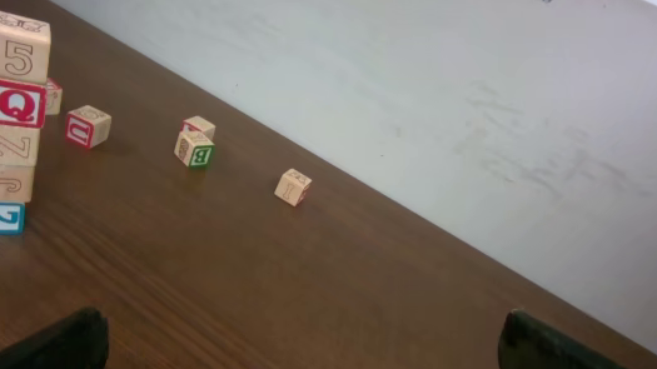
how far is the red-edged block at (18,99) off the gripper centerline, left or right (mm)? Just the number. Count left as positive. +174
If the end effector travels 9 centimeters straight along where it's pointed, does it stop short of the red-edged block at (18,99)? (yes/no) yes
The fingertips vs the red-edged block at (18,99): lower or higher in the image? lower
